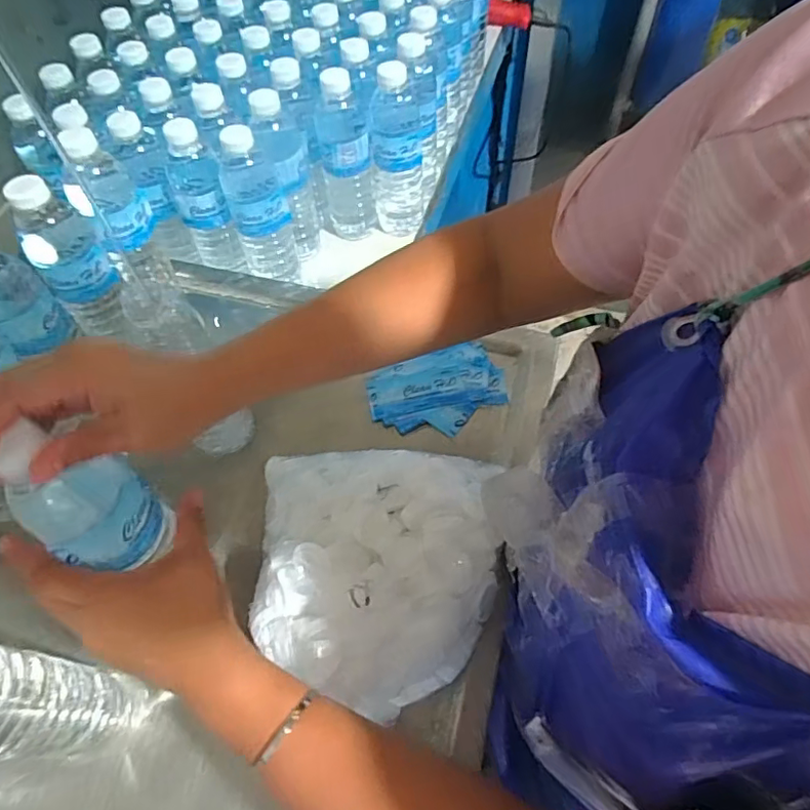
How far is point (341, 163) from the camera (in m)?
0.659
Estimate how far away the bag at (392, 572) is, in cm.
45.8
